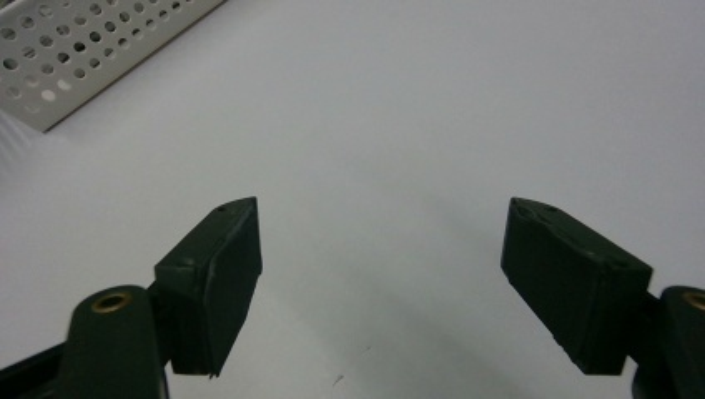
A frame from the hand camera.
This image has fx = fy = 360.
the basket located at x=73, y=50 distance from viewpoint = 28.9 cm
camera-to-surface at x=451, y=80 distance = 24.5 cm
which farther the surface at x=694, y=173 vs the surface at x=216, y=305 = the surface at x=694, y=173
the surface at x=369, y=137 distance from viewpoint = 23.2 cm
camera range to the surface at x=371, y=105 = 24.8 cm
